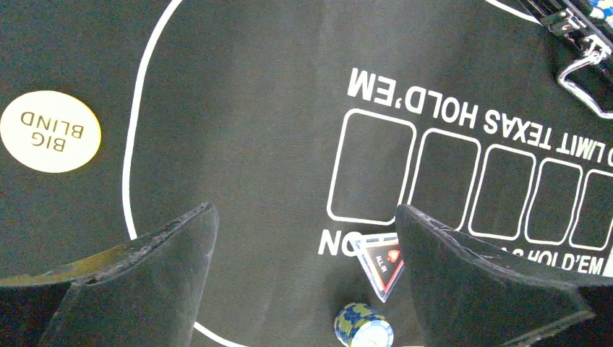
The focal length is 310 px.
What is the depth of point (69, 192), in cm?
20.2
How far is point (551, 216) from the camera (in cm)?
34.7
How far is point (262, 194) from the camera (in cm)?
24.2
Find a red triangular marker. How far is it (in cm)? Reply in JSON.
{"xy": [383, 263], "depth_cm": 27.5}
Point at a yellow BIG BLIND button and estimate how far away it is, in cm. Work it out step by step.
Pixel: (49, 131)
Opposite edges: (50, 90), (50, 172)
Size in pixels = 172 - 90 = 82 px
True size ≈ 5.1 cm
Distance from the camera = focal length * true size / size in pixels = 310 * 5.1 / 82 = 19.3 cm
